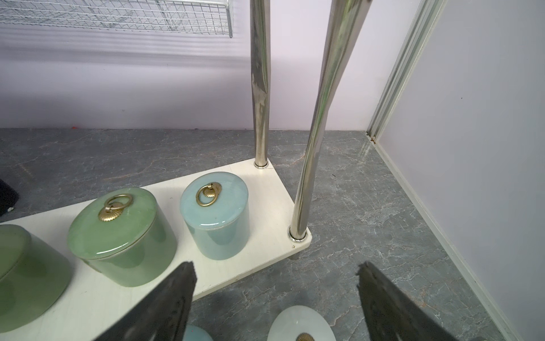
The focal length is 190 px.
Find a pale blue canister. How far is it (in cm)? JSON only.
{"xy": [214, 211], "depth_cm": 21.3}
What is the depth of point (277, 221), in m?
0.314
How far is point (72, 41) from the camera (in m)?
0.433
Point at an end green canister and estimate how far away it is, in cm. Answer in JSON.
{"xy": [122, 238], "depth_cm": 18.9}
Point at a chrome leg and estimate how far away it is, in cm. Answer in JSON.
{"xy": [335, 59], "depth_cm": 13.2}
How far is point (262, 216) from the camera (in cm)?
31.8
